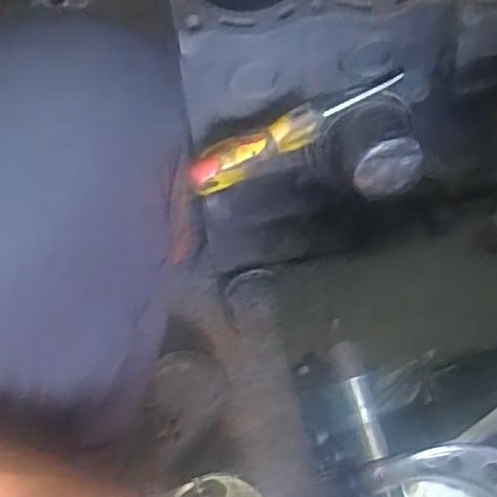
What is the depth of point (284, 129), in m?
0.55
